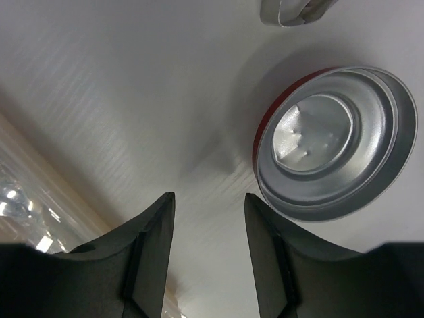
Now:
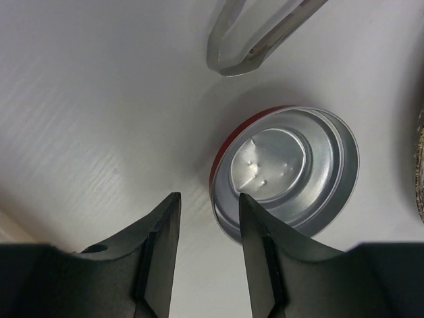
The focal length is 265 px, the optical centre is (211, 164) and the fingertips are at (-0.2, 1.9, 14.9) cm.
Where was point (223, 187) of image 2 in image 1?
[266, 158]
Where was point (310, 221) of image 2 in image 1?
[355, 195]
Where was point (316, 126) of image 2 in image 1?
[369, 90]
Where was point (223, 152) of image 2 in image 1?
[267, 122]
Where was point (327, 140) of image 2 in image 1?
[380, 105]
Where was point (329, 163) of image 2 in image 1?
[379, 133]
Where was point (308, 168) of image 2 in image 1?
[355, 138]
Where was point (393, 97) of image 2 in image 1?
out of view
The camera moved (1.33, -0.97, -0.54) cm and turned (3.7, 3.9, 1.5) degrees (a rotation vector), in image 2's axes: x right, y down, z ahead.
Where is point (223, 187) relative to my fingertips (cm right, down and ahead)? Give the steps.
Same point in image 1: (266, 158)
Lens distortion: small
Without the rotation = (266, 158) rotated by (-3.7, -3.9, -1.5) degrees = (247, 174)
Parallax in x = 247 - 223 = 24 px
Pixels from centre = 247 - 211 = 36 px
Depth = (focal length * move right - pixels from centre * move ahead) / parallax = (265 * 1.33 - 36 * (-0.54)) / 24 = (352.45 - (-19.44)) / 24 = 371.89 / 24 = 15.5 cm
Right of the camera = (x - centre x) * depth / focal length = (223 - 211) * 15.5 / 265 = 0.7 cm
Down from the camera = (y - centre y) * depth / focal length = (187 - 164) * 15.5 / 265 = 1.3 cm
From the fingertips = (right, down, depth) - fingertips = (0.7, 1.3, 15.5) - (-0.2, 1.9, 14.9) = (0.9, -0.6, 0.6) cm
Between the fingers? maybe
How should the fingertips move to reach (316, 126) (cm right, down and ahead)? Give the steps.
Same point in image 1: (369, 90)
Lens distortion: small
Without the rotation = (369, 90) rotated by (-3.7, -3.9, -1.5) degrees = (342, 107)
Parallax in x = 342 - 316 = 26 px
Pixels from centre = 342 - 211 = 131 px
Depth = (focal length * move right - pixels from centre * move ahead) / parallax = (265 * 1.33 - 131 * (-0.54)) / 26 = (352.45 - (-70.74)) / 26 = 423.19 / 26 = 16.3 cm
Right of the camera = (x - centre x) * depth / focal length = (316 - 211) * 16.3 / 265 = 6.5 cm
Down from the camera = (y - centre y) * depth / focal length = (126 - 164) * 16.3 / 265 = -2.3 cm
From the fingertips = (right, down, depth) - fingertips = (6.5, -2.3, 16.3) - (-0.2, 1.9, 14.9) = (6.7, -4.2, 1.4) cm
Between the fingers? no
